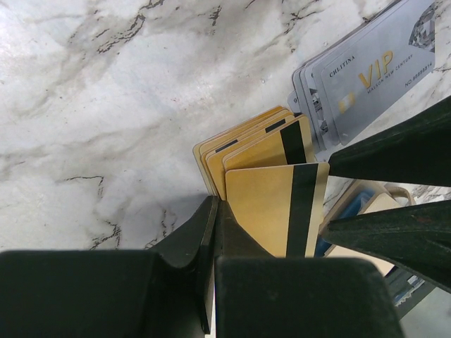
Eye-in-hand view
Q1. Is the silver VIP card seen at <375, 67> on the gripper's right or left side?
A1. It's right for the silver VIP card seen at <375, 67>.

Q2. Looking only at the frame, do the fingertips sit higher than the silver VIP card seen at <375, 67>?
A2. No.

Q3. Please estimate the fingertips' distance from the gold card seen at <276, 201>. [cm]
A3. It's 3.3 cm.

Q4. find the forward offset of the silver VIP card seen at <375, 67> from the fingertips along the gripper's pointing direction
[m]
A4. 0.066 m forward.

